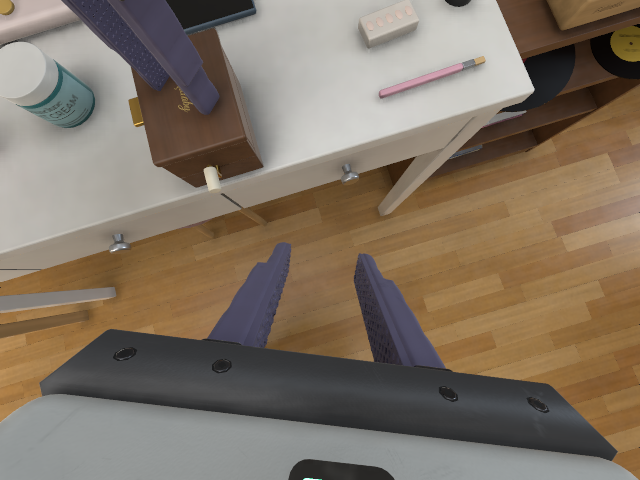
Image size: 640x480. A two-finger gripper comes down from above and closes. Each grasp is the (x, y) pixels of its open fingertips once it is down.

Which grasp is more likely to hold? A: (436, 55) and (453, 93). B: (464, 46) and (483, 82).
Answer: A

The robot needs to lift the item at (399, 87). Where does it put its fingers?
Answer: [[427, 68], [436, 89]]

